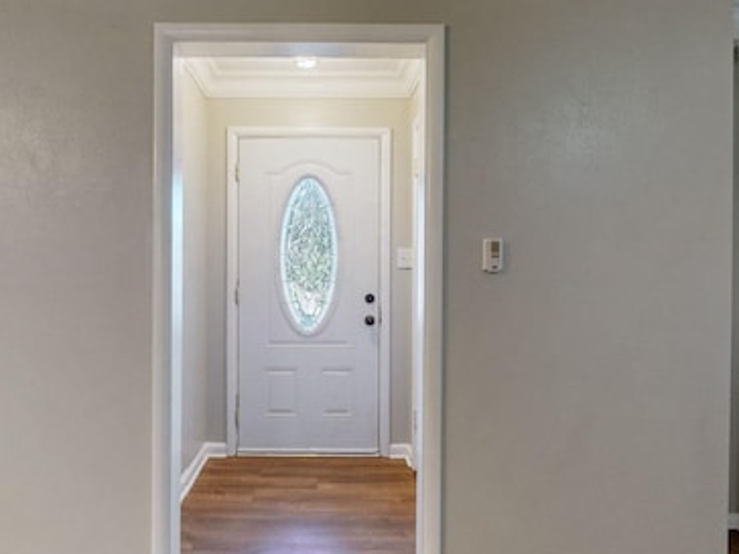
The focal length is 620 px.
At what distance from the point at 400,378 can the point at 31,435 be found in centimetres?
221

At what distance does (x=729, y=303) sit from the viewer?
2.36 m

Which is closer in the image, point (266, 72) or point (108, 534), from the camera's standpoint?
point (108, 534)

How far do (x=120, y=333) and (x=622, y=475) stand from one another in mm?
1877

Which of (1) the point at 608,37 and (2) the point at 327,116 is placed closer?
(1) the point at 608,37

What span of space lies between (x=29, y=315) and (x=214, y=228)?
1706 mm

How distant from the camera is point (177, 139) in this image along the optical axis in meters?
2.31

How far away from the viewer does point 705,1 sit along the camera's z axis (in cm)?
231

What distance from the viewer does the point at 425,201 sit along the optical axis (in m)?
2.28

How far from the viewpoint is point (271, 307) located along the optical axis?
12.6 ft

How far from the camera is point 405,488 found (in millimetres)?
3373

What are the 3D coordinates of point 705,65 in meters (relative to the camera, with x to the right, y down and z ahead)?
(1.20, -0.76, 2.32)

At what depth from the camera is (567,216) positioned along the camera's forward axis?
2.30m

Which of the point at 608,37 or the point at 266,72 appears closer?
the point at 608,37

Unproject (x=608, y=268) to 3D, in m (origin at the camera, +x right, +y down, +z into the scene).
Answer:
(0.85, -0.03, 2.31)

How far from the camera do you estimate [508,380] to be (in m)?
2.29

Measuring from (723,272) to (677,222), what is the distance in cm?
25

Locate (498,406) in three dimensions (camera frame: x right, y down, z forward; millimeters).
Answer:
(456, 465, 2285)

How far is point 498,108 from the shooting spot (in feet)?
7.40

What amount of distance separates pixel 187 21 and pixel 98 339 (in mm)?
1180

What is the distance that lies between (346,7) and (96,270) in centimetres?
129
